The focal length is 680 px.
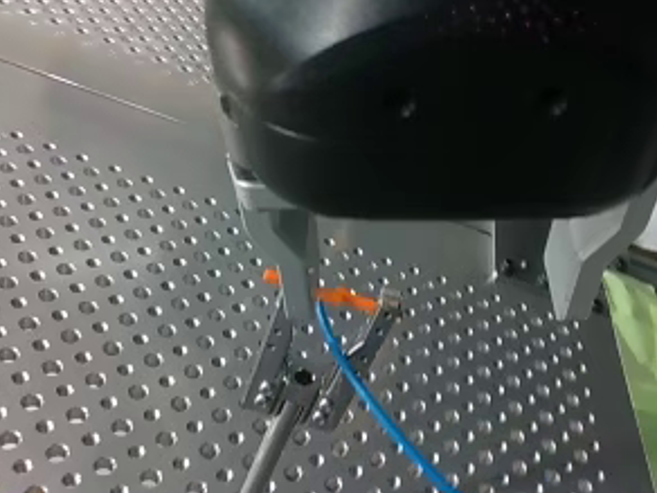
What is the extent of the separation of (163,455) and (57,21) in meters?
0.37

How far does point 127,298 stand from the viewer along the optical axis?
370 mm

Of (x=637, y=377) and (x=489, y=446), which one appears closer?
(x=489, y=446)

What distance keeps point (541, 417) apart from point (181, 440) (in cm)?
20.8

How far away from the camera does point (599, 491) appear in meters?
0.36

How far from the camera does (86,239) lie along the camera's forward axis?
0.39 metres

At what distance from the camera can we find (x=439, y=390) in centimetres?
38.3

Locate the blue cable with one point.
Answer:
[385, 422]

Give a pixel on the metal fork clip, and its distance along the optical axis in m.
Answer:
(367, 345), 0.192 m

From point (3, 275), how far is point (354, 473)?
0.20m

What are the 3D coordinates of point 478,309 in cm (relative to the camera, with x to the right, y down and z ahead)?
(9.8, 4.1, 44.2)

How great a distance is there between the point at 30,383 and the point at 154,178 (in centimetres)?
16.4

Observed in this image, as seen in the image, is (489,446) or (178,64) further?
(178,64)

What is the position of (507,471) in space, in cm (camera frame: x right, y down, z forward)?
(9.5, 12.0, 35.5)

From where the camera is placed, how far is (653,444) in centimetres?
40.0

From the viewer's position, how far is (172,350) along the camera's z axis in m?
0.35

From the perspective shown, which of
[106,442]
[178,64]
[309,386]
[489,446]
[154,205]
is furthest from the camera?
[178,64]

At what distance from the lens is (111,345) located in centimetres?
34.8

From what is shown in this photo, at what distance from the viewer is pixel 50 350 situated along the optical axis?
1.099 ft
